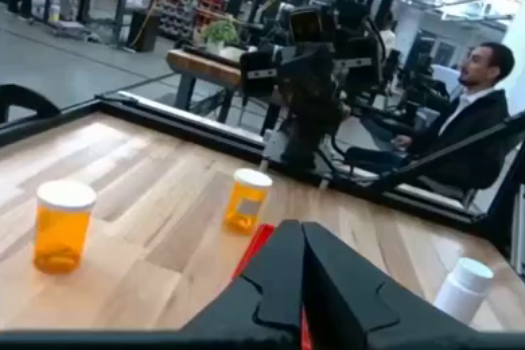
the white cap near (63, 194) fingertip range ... 0.294 meters.
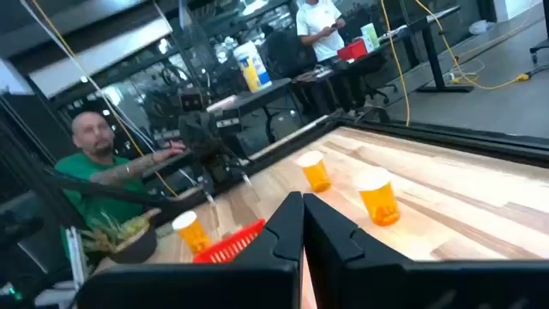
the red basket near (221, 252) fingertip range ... 0.321 meters.
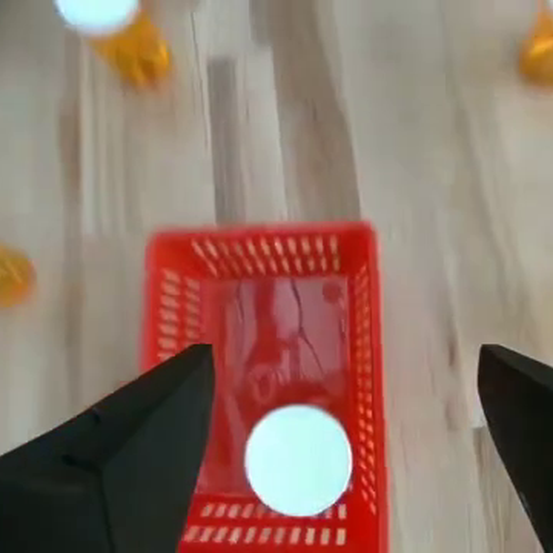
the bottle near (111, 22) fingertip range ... 0.254 meters.
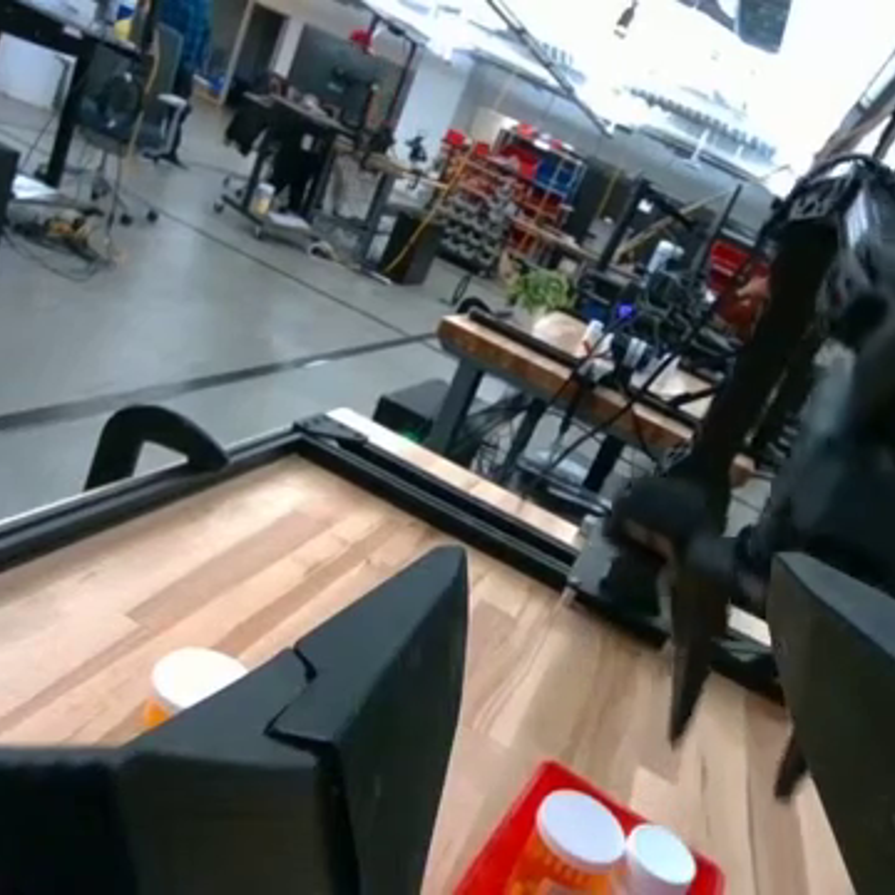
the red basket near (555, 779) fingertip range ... 0.365 meters.
